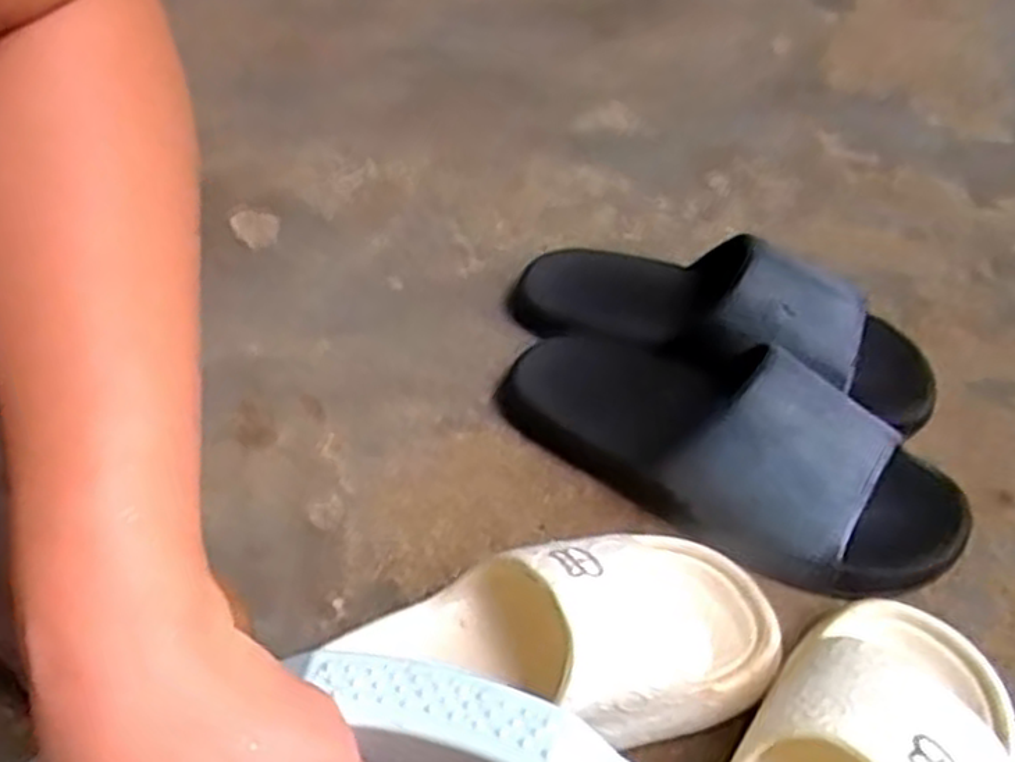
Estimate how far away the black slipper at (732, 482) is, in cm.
55.0
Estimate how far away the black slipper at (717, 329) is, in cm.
61.6
